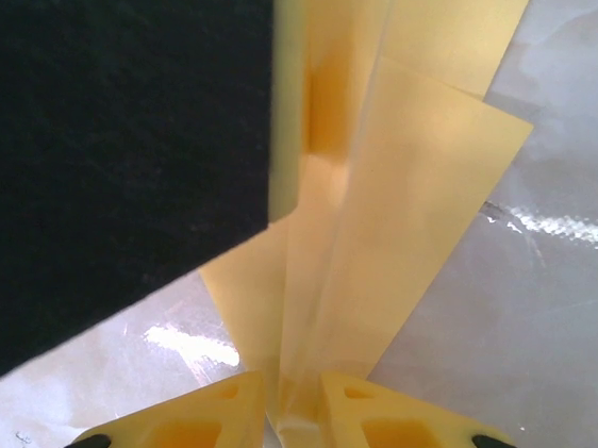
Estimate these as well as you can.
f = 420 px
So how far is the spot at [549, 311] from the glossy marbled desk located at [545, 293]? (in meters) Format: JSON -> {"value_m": 0.004}
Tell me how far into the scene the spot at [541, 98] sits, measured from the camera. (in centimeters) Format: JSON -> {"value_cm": 8.2}
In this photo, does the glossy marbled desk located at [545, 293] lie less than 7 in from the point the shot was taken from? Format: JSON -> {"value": true}
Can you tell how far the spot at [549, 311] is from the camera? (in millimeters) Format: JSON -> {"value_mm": 85}
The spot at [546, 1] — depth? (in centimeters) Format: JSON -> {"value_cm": 8.1}
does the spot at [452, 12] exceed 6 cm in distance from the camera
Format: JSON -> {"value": true}
